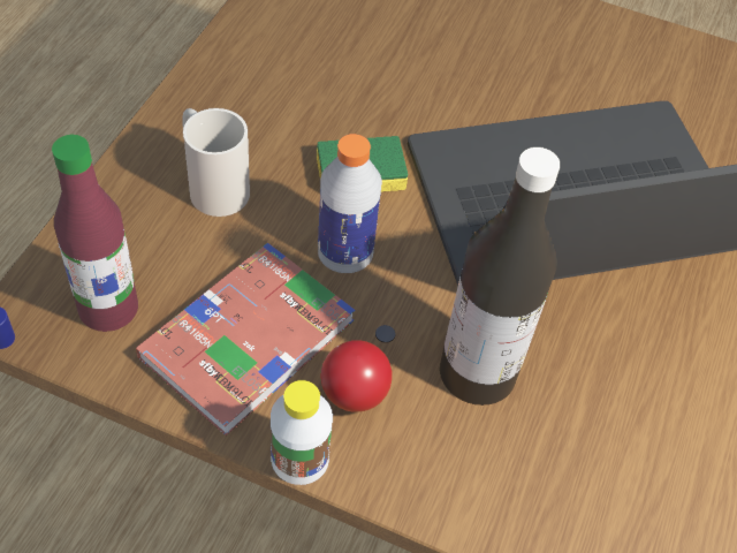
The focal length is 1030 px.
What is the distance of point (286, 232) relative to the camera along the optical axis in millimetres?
1103

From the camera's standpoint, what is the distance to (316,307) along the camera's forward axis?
1.026 m

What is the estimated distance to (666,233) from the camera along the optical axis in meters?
1.028

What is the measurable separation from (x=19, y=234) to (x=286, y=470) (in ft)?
3.985

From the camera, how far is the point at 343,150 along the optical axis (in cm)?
96.1

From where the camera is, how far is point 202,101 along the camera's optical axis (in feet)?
3.972

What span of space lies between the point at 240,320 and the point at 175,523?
0.732 metres

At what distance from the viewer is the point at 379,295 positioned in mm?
1062

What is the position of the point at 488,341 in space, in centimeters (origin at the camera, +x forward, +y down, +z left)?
(90.6, 5.7, -10.5)

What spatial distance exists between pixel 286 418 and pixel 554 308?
342mm

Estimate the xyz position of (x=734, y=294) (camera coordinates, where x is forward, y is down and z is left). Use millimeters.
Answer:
(1094, 19, -383)

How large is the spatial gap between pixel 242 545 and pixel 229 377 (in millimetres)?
725

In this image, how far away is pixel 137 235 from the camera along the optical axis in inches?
42.80

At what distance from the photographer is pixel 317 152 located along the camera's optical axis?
3.789 ft

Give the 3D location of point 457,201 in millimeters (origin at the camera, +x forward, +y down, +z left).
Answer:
(1130, -82, -97)

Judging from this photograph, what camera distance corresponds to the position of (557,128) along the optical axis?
1.206 metres

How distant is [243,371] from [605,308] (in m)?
0.379

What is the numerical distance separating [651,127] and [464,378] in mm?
440
